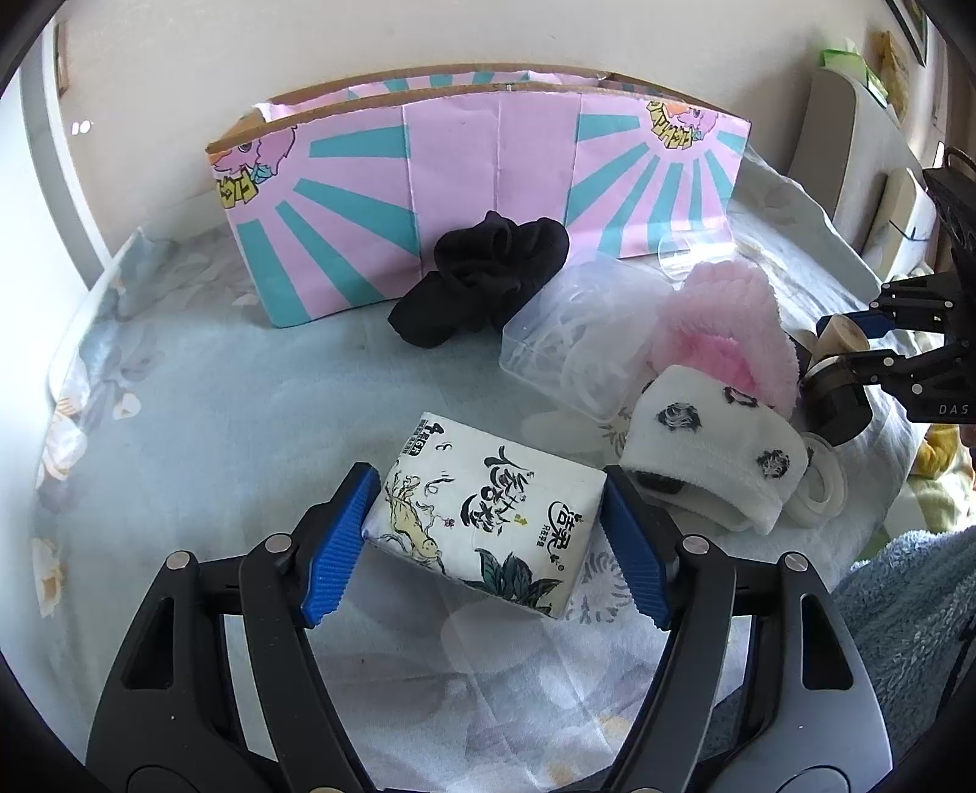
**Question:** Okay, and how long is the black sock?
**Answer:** roughly 0.079m

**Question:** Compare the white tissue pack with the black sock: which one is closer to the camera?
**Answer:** the white tissue pack

